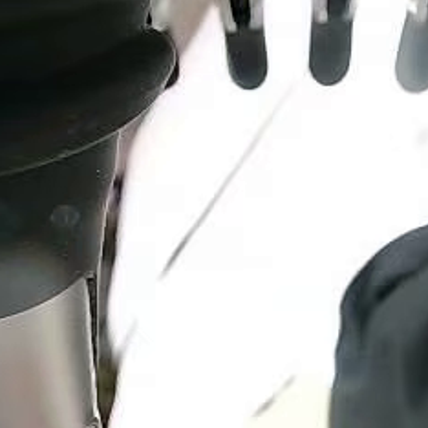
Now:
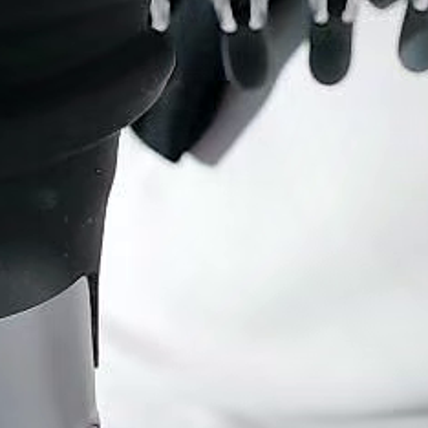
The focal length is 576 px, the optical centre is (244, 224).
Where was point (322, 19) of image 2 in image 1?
on the gripper
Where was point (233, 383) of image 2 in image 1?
out of view
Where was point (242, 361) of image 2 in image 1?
out of view
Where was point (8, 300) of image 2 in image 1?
on the gripper
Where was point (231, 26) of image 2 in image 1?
on the gripper
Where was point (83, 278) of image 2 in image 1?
on the gripper
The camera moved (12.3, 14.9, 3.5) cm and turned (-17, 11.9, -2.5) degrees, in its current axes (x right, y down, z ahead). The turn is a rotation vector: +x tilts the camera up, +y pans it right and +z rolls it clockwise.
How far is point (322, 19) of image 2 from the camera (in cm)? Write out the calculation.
In image 1: it moves with the camera, so can't triangulate
Depth ≈ 15.9 cm
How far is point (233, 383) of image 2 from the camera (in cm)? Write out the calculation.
In image 1: out of view, so can't triangulate
Depth ≈ 33.8 cm
